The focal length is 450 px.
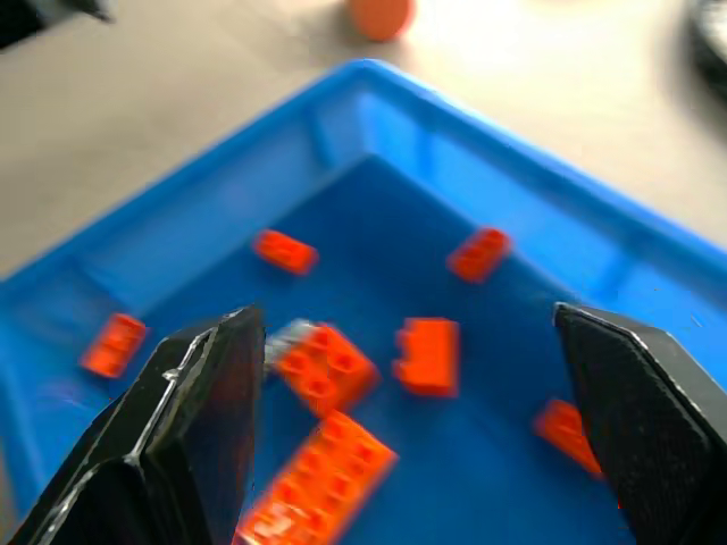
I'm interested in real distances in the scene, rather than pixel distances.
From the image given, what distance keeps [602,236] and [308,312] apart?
0.137 meters

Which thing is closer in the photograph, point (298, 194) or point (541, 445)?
point (541, 445)

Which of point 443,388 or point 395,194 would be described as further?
point 395,194

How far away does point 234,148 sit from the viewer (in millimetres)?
232

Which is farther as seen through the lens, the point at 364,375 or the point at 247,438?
the point at 364,375

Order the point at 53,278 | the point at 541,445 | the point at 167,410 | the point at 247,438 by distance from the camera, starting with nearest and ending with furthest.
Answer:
the point at 167,410 < the point at 247,438 < the point at 541,445 < the point at 53,278

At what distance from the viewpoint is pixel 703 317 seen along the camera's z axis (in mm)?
161

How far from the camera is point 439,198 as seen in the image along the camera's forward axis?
246 mm

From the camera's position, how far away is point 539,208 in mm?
197

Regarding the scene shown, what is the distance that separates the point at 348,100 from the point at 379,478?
194 mm

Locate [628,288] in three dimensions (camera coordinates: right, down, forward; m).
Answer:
(0.111, 0.007, 0.182)

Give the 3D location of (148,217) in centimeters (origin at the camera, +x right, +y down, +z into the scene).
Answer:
(-10.6, -2.8, 22.6)

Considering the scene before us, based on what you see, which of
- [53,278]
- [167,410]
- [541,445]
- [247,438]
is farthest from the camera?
[53,278]

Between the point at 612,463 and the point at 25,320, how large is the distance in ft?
0.812

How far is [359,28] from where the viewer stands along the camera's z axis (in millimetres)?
354

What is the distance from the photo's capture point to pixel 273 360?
0.209 meters

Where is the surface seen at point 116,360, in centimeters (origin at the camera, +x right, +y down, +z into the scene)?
(-12.3, 4.5, 22.7)

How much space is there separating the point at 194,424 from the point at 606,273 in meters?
0.180

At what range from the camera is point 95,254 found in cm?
22.1

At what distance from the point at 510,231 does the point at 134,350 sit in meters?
0.202

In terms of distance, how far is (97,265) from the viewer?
224mm

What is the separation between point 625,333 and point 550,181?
0.123m

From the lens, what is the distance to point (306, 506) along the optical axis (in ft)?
0.559
